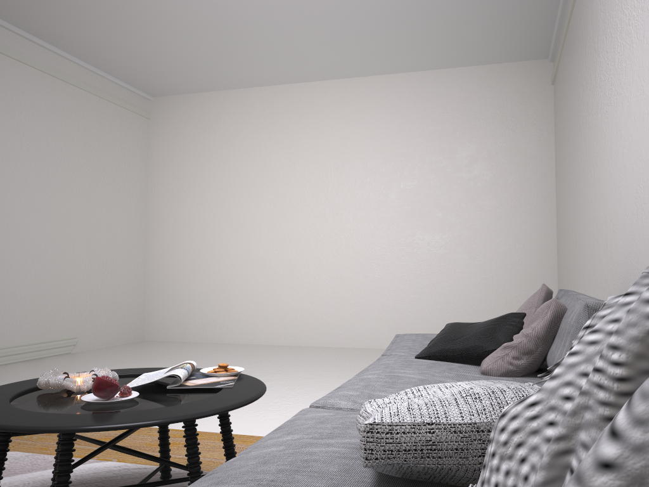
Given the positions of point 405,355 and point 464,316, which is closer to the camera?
point 405,355

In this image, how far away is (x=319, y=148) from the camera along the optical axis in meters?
6.81

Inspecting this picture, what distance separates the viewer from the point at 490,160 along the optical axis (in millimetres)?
6258

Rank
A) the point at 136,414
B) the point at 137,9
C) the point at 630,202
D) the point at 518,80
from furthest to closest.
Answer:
the point at 518,80 → the point at 137,9 → the point at 630,202 → the point at 136,414

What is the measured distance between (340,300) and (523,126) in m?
2.86

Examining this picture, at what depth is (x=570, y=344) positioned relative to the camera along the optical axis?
1.64m

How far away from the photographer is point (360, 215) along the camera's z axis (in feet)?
21.7

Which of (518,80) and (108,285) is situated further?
(108,285)

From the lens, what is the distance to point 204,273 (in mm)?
7131

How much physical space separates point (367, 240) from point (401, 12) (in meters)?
2.55

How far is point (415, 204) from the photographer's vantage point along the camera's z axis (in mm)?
6459

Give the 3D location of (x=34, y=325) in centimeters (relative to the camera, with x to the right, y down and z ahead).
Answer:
(-311, 81, 560)

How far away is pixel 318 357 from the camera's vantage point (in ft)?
18.8

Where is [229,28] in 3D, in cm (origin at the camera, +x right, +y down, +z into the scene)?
(-114, -208, 542)

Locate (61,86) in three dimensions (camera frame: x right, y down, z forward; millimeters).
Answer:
(-3045, -1677, 5981)

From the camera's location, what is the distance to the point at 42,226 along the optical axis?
5716 millimetres

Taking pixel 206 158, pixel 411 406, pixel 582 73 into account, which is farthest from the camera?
pixel 206 158

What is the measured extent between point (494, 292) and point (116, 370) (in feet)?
15.3

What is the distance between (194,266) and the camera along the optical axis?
7.17 metres

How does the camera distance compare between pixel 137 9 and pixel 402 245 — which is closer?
pixel 137 9

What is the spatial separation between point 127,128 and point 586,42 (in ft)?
17.9

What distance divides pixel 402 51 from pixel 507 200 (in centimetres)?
198

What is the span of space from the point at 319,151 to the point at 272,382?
3.27 meters
